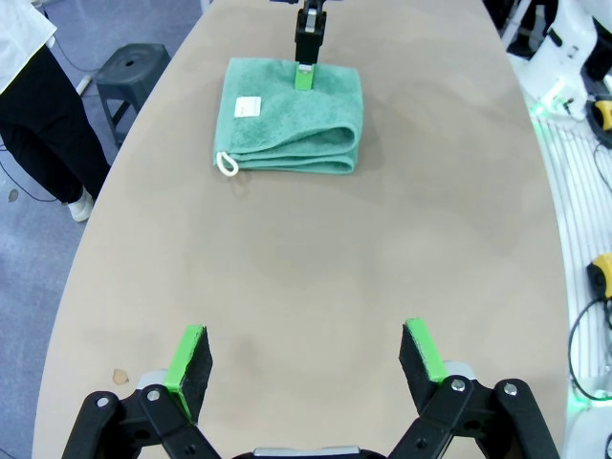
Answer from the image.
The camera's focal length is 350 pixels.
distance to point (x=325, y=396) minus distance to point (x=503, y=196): -0.100 metres
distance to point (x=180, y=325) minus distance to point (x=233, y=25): -0.205 metres
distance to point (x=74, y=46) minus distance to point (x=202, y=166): 1.472 metres
